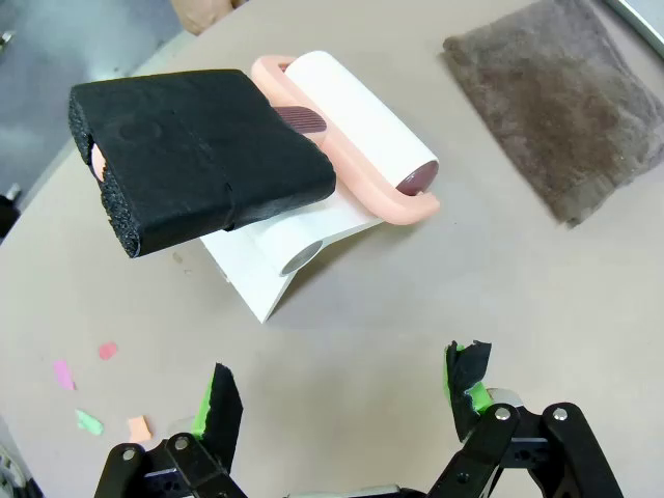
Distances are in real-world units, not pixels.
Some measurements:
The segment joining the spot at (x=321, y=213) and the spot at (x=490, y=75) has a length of 7.0in.
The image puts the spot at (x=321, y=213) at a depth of 6.3in.
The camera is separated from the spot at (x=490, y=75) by 9.1in.
